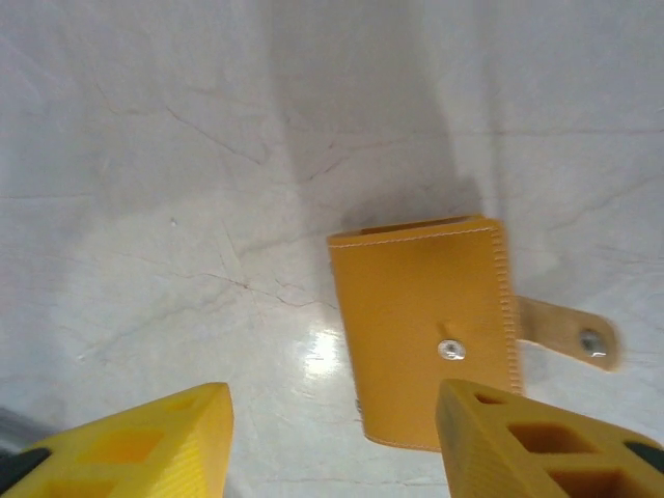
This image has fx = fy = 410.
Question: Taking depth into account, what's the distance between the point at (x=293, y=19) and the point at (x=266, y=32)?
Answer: 0.6 inches

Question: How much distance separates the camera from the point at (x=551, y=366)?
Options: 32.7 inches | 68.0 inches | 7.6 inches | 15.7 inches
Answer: 7.6 inches

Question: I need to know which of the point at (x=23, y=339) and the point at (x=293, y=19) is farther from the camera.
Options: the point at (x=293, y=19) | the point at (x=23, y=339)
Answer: the point at (x=23, y=339)

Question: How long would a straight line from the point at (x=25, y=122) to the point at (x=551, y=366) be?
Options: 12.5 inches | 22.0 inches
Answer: 12.5 inches

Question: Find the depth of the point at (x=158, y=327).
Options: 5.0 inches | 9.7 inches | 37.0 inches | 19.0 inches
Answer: 9.7 inches

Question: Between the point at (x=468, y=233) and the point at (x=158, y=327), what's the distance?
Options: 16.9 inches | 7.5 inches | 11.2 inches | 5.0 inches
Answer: 7.5 inches

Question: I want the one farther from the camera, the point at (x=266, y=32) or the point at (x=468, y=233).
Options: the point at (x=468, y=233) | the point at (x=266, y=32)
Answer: the point at (x=266, y=32)

